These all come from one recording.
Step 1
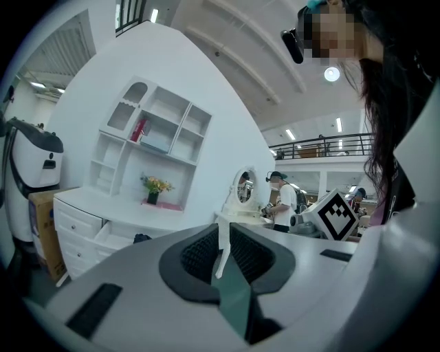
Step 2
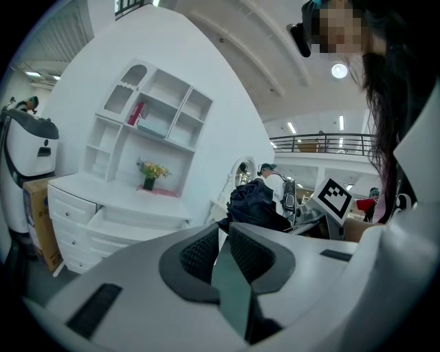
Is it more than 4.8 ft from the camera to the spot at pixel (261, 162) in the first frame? yes
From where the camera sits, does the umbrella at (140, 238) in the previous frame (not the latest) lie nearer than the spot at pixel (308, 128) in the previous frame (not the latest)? yes
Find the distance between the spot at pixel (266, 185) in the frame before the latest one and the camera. 7 ft
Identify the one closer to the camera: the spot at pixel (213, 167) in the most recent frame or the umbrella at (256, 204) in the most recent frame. the umbrella at (256, 204) in the most recent frame
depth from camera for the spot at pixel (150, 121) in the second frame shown 3 ft
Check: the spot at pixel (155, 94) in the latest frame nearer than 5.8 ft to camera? yes
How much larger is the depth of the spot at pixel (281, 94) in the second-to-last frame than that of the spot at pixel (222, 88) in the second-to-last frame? 8 ft
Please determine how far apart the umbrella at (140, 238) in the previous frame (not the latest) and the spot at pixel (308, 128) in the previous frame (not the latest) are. 23 ft
